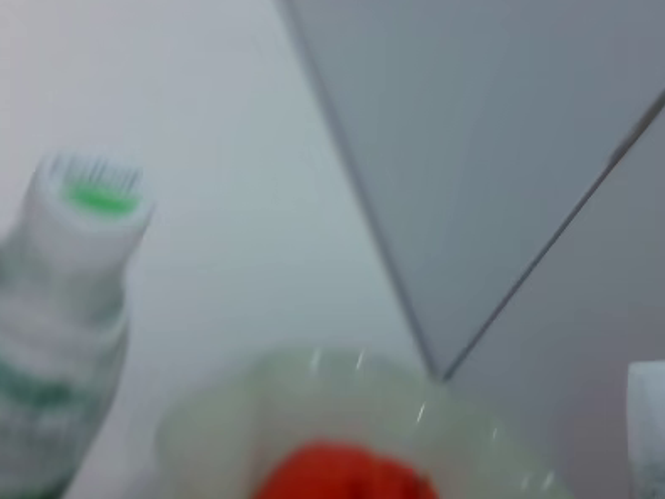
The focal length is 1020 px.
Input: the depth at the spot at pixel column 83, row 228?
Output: That's 27.4 centimetres.
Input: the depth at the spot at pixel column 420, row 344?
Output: That's 59.8 centimetres.
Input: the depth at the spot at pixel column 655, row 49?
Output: That's 45.4 centimetres.
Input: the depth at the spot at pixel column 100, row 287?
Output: That's 29.3 centimetres.
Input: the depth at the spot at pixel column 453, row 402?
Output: That's 49.2 centimetres.
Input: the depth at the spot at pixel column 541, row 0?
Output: That's 53.1 centimetres.
